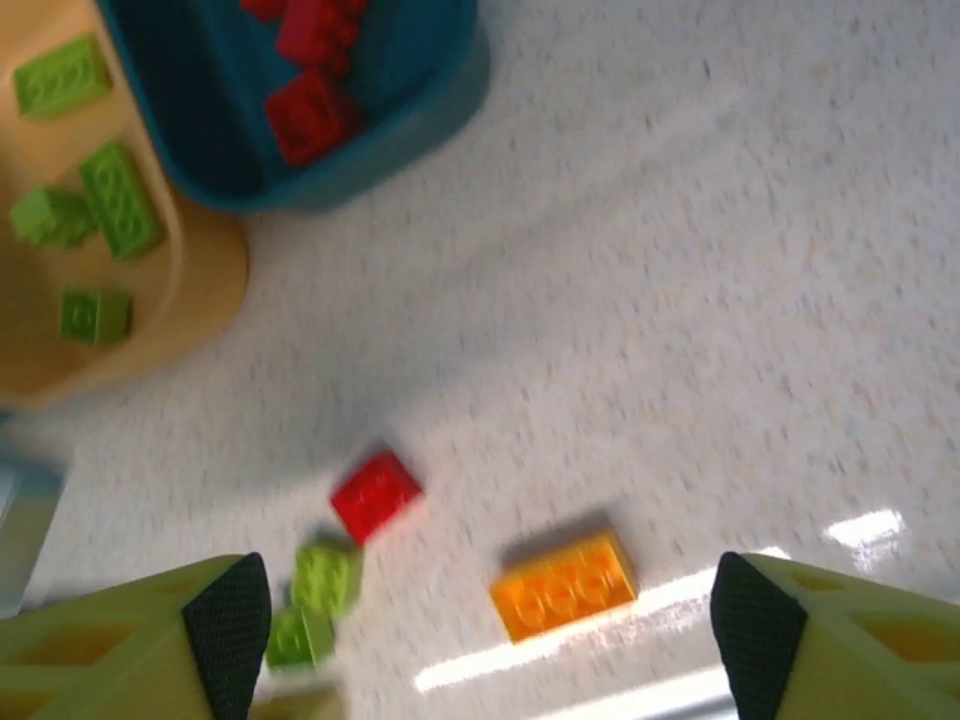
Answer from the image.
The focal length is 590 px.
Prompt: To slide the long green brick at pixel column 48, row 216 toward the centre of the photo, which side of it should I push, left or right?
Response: left

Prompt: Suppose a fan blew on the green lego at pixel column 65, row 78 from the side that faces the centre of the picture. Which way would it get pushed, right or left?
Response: left

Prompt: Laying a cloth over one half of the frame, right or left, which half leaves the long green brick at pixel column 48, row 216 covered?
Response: left

